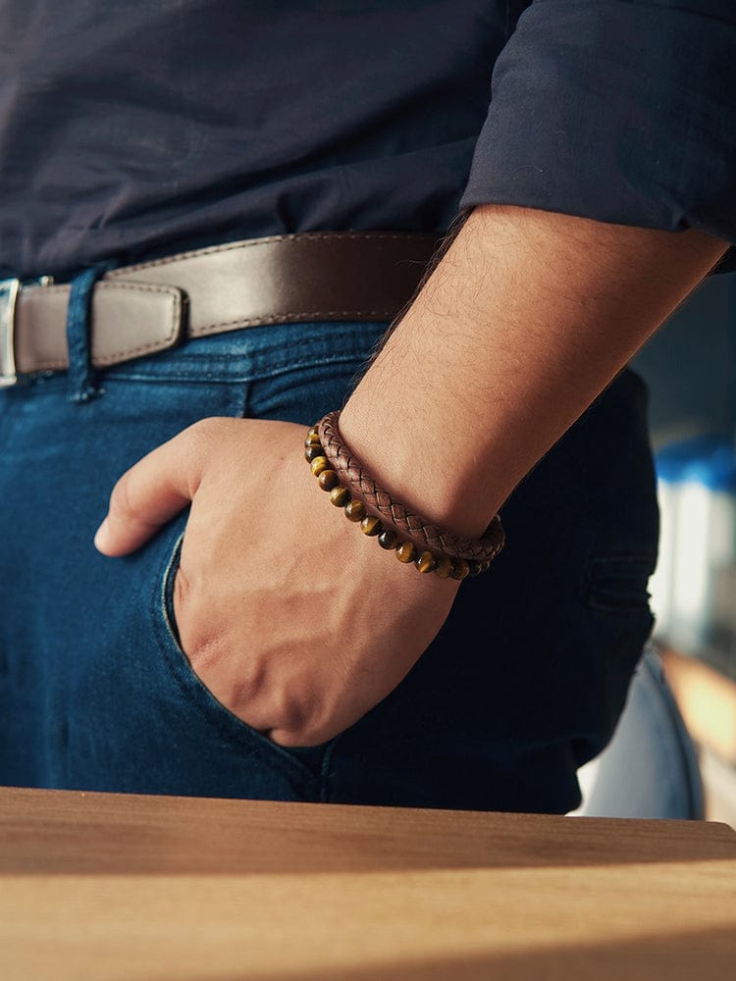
<question>camera to the brown braided leather bracelet at x=399, y=516 longer than camera to the denim belt loop? (yes/no)</question>
<answer>no</answer>
<question>camera to the point at x=32, y=642 longer than camera to the tiger eye bead bracelet at x=379, y=527? (yes/no)</question>
<answer>yes</answer>
<question>distance camera the point at x=302, y=345</question>
<answer>23.5 inches</answer>
<question>Depth estimate for the point at x=399, y=2, please.</question>
<answer>23.5 inches</answer>
<question>For this image, is the point at x=247, y=612 less than 14 inches away from the camera? (yes/no)</question>
<answer>no</answer>
<question>Q: distance between the denim belt loop at x=81, y=334 and the tiger eye bead bracelet at x=379, y=527?</question>
<answer>6.9 inches</answer>
<question>In the actual world, the brown braided leather bracelet at x=399, y=516 is how far from the point at x=399, y=2?</question>
<answer>8.0 inches</answer>
<question>Measure the point at x=247, y=612 to the point at x=32, y=642, straight line.</question>
<answer>5.5 inches</answer>
